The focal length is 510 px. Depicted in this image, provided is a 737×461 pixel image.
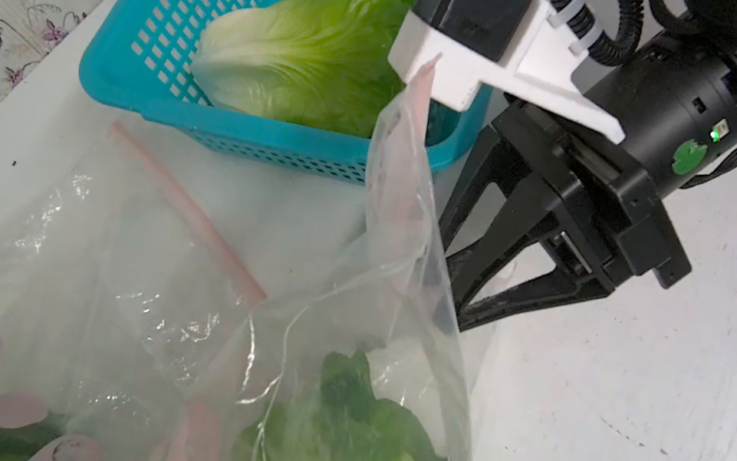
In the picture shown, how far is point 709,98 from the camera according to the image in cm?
19.5

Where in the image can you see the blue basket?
(146, 79)

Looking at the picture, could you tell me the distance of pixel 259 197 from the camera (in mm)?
407

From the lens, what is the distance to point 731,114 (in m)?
0.196

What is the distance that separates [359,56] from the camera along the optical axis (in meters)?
0.327

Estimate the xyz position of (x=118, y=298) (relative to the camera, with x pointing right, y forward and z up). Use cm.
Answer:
(-18.1, 39.0, -4.5)

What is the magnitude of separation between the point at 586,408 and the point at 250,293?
0.766 ft

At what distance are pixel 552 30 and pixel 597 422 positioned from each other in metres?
0.228

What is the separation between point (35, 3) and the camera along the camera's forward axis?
0.511 m

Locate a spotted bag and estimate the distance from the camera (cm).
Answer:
(27,253), 41.3 cm

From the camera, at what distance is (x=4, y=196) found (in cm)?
44.6

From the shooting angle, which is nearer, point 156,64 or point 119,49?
point 119,49

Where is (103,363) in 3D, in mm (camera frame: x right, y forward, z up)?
(-182, 371, -86)

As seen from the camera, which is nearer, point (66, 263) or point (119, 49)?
point (119, 49)

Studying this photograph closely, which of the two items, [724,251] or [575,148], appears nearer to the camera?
[575,148]

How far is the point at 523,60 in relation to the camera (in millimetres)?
184

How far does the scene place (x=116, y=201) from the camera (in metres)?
0.422

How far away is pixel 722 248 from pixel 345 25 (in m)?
0.289

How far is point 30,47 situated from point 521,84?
1.729 ft

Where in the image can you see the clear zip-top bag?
[409,205]
